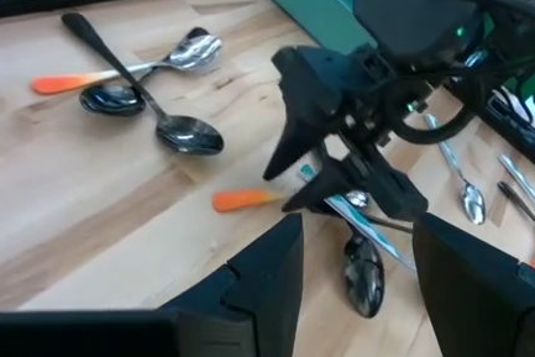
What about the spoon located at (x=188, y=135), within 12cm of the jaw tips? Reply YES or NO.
NO
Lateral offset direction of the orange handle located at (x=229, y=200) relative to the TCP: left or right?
Left!
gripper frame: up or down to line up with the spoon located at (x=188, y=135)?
Down.
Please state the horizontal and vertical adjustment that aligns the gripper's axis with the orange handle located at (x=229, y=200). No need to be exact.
9cm left, 9cm down.
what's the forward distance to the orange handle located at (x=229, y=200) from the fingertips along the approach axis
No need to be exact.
21cm forward.
